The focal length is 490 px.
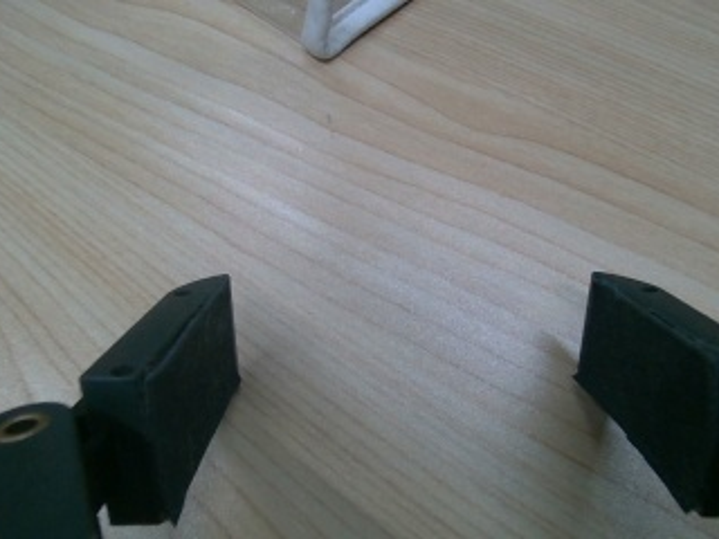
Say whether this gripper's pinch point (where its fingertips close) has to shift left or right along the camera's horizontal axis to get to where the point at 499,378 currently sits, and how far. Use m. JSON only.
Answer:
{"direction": "right", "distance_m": 0.019}

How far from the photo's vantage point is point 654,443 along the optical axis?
0.240ft

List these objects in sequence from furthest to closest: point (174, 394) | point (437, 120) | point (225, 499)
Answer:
point (437, 120) → point (225, 499) → point (174, 394)

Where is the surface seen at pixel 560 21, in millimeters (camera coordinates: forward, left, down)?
(163, -68, -84)

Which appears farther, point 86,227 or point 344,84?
point 344,84

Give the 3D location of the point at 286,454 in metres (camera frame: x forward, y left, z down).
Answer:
(0.098, 0.015, 0.037)

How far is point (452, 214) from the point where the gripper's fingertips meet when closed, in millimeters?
29

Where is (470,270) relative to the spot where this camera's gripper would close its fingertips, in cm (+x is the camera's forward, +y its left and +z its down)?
(0.6, -1.6, -0.8)

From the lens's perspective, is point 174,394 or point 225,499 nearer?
point 174,394

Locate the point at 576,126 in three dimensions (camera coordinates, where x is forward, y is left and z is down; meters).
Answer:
(0.140, -0.063, -0.042)

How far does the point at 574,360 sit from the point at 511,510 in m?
0.035

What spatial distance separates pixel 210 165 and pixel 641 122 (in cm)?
12.5

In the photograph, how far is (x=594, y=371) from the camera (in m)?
0.088

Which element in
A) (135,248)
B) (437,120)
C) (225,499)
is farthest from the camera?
(437,120)

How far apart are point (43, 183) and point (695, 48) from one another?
0.663 feet

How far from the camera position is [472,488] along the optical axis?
0.311ft

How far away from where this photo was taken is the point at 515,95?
146 millimetres

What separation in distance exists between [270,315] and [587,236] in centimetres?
8.1

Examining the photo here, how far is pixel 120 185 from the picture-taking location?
130 mm

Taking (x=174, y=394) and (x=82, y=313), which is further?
(x=82, y=313)

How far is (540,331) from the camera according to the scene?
0.362 ft

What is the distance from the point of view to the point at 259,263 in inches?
4.67

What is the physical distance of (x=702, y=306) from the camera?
0.113 meters

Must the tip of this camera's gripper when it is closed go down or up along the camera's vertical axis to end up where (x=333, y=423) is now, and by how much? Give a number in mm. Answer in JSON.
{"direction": "down", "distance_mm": 23}

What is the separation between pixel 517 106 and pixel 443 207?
4.5 cm

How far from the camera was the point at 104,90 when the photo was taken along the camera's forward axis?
0.482ft

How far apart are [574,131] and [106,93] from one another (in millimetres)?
138
